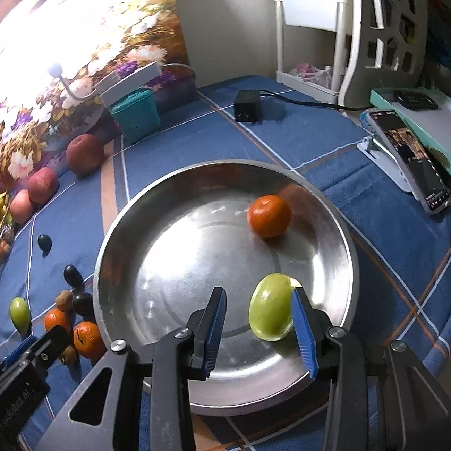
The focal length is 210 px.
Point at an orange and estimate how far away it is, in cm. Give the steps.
Pixel: (270, 213)
Opposite edges: (250, 225), (289, 207)
Span in the image = sqrt((289 - 250)^2 + (225 - 207)^2) = 43 px
Real span ≈ 3.9 cm
Depth = focal length * real span / span in the image = 210 * 3.9 / 43 = 19.0 cm
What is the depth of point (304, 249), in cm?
19.3
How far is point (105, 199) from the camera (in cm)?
24.4
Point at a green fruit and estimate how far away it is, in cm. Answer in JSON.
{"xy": [270, 317], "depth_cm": 13.5}
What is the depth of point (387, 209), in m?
0.217
